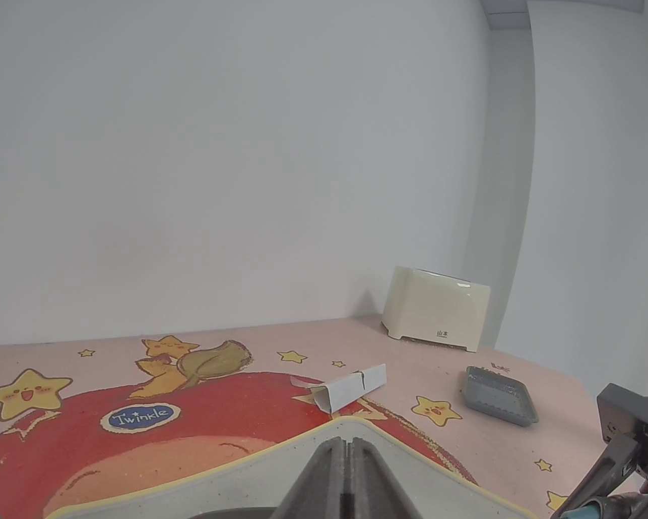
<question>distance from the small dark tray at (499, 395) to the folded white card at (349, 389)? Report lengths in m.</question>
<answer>They're about 0.234 m apart.</answer>
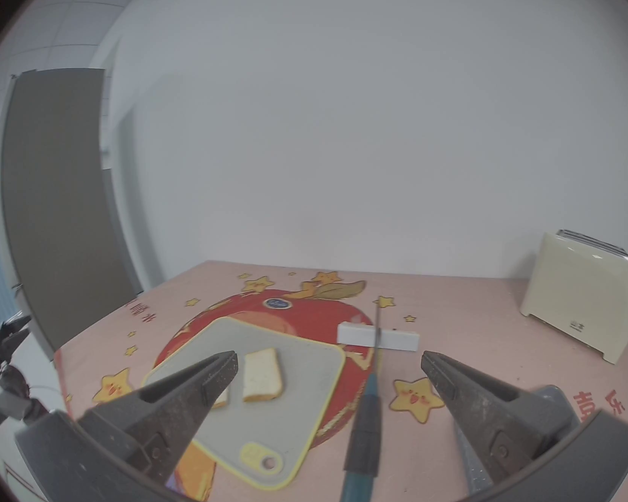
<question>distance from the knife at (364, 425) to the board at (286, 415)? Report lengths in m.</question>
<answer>They're about 0.103 m apart.</answer>
